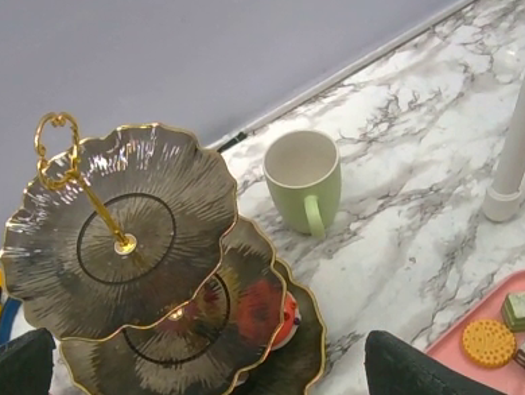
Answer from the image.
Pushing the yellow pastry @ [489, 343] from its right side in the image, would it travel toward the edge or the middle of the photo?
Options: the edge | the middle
the middle
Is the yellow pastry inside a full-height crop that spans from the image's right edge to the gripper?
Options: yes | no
yes
